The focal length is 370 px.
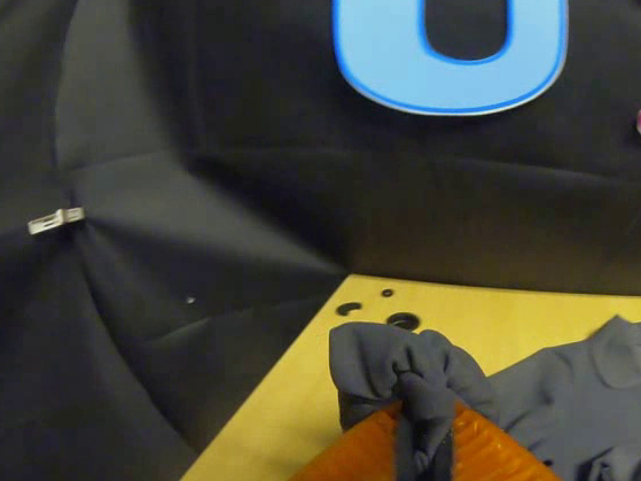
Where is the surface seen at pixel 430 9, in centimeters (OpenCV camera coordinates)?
(10.9, -31.8, 34.8)

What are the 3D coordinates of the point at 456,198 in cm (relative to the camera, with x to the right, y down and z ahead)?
(18.9, -6.9, 48.4)

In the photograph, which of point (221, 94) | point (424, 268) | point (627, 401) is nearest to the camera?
point (627, 401)

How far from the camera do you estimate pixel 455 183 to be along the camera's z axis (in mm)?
469

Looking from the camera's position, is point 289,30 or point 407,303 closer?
point 289,30

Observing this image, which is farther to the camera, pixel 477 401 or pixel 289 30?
pixel 289 30

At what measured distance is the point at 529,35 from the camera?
31.4cm

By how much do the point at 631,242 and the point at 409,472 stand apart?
0.542m

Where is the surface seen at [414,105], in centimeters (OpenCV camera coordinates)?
(10.7, -19.0, 41.3)

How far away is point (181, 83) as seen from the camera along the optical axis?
540 mm

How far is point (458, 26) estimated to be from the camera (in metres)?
0.346

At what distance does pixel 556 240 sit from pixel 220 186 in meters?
0.555

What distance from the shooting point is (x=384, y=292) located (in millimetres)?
625

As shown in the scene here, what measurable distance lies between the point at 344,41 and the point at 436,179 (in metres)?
0.247

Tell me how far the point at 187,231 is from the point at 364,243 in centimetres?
31.4

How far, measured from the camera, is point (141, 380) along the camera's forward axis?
62.1 centimetres

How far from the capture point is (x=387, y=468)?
85 mm

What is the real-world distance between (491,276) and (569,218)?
17.8cm

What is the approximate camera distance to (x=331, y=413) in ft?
1.264

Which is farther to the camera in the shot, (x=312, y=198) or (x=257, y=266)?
(x=257, y=266)

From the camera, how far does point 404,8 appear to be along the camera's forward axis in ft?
1.174

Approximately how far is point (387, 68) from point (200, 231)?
0.429 metres

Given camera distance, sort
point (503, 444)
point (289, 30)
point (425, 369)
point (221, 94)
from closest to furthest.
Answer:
point (503, 444), point (425, 369), point (289, 30), point (221, 94)
